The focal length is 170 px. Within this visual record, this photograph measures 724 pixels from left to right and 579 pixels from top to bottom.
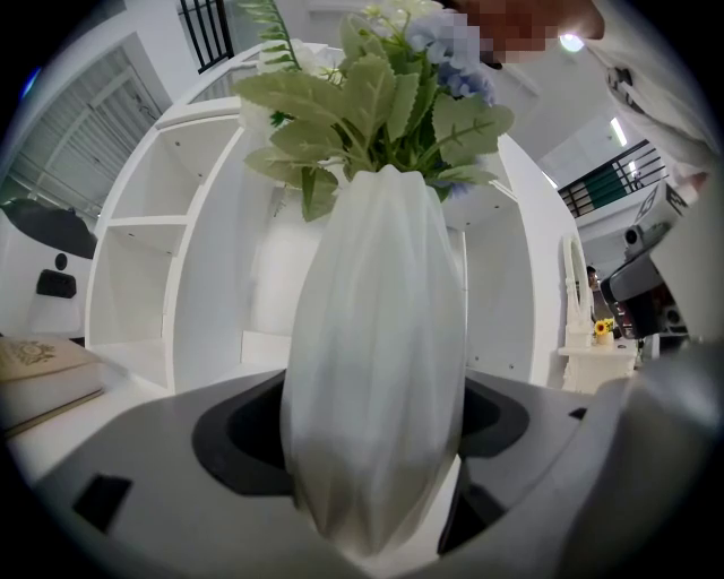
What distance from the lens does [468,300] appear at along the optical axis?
1.809ft

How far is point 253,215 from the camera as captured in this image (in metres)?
0.343

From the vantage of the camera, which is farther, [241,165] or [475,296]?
[475,296]

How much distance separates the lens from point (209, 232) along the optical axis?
0.202 metres

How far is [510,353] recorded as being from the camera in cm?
36.8

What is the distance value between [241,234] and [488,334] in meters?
0.708

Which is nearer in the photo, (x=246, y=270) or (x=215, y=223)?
(x=215, y=223)

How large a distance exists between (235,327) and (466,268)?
73.1 centimetres

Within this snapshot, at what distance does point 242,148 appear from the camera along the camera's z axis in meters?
0.214

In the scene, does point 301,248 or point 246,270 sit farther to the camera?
point 301,248

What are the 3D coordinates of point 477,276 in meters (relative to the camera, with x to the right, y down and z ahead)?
(0.389, -0.043, 0.522)

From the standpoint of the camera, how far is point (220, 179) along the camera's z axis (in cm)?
18.9

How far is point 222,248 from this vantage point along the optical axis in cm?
24.6

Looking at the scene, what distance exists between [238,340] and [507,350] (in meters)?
0.698

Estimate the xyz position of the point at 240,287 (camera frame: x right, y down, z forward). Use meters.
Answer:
(-0.280, -0.003, 0.336)

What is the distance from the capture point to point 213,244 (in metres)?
0.217

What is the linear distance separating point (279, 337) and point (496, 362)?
60.8 cm
